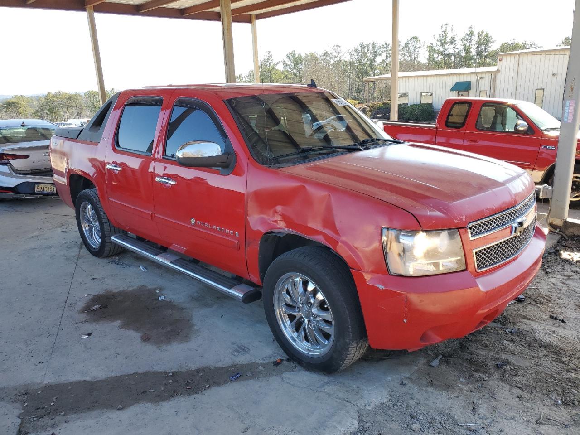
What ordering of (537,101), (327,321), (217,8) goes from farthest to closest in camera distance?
(537,101), (217,8), (327,321)

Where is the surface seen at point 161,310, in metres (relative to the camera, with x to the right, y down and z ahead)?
(-1.20, 0.86, 4.24)

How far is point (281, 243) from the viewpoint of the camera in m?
3.39

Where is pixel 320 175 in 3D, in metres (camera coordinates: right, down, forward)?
(0.20, -0.28, 3.02)

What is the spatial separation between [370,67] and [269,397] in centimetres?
5418

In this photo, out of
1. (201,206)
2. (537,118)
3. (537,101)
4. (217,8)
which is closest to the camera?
(201,206)

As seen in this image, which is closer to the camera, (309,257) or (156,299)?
(309,257)

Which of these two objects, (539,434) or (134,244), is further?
(134,244)

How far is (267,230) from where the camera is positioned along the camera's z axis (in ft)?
10.5

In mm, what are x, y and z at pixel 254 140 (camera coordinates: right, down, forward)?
(-270, -587, 3451)

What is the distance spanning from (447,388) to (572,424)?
0.69m

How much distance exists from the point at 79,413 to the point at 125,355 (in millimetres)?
659

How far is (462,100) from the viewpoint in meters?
8.38

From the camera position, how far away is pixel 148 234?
14.9ft

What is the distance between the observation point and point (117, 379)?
10.5 feet

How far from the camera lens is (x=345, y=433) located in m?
2.58

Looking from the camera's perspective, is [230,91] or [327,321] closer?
[327,321]

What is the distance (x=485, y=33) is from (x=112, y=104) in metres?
64.9

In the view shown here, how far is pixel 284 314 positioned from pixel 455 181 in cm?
150

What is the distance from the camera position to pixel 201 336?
3.72 metres

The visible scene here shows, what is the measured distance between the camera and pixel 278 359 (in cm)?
337

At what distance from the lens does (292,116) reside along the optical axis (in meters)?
3.79

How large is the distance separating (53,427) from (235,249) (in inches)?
64.2
